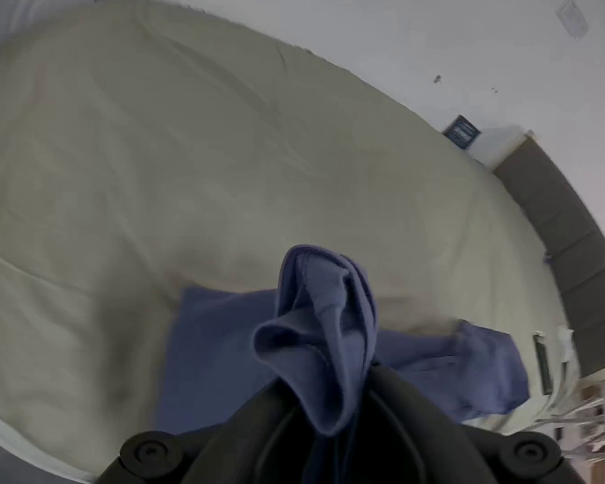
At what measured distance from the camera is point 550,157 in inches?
39.80

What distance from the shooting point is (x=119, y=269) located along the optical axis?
18.3 cm

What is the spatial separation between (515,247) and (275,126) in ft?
2.591

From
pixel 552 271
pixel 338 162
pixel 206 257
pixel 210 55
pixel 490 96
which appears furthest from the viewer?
pixel 490 96

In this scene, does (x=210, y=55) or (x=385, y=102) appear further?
(x=385, y=102)

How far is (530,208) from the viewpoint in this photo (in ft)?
2.718

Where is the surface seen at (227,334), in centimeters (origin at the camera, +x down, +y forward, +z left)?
(7.2, 19.2, 6.1)

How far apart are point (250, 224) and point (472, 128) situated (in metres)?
1.316

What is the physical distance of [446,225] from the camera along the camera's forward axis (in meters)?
0.469

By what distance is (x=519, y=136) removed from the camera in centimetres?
96.9

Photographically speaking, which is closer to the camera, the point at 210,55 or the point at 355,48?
the point at 210,55

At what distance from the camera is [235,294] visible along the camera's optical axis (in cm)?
21.8

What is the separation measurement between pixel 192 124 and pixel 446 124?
3.964ft

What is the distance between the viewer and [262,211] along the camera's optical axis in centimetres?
28.2

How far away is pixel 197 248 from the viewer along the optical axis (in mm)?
227

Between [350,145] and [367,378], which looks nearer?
[367,378]

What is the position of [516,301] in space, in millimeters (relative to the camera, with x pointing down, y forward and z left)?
(151, 467, -512)

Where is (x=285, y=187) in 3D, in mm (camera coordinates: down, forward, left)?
(-68, 317, 23)

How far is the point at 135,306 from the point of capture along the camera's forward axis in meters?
0.176

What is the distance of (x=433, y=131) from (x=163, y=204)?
1.071 meters

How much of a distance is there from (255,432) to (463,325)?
1.249 feet

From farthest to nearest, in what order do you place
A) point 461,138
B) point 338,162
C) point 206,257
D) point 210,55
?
point 461,138 > point 210,55 > point 338,162 > point 206,257
